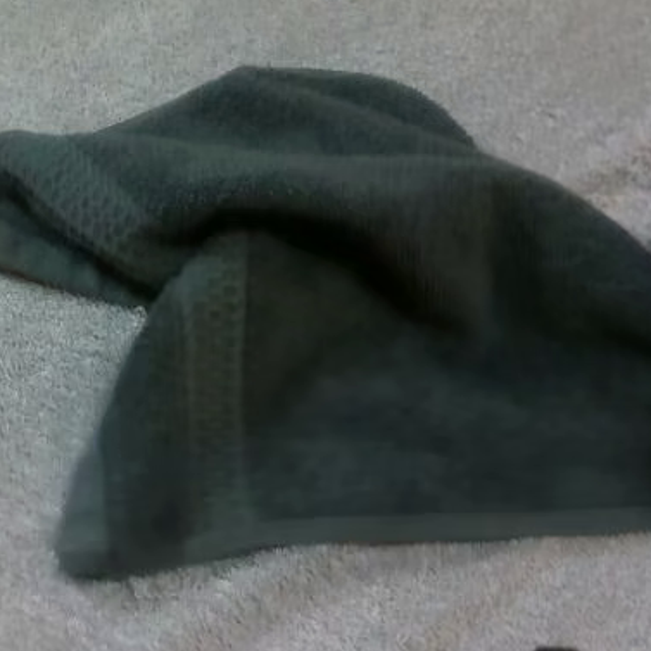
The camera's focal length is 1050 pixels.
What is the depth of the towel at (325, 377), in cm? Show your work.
True size ≈ 18.4 cm
Edges: (298, 70), (340, 543)
Size in the image = √((340 - 298)² + (543 - 70)²) = 475 px
Distance from the camera = focal length × true size / size in the image = 1050 × 18.4 / 475 = 40.7 cm
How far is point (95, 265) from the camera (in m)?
0.367
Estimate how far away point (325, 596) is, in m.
0.346
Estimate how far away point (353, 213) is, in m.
0.354
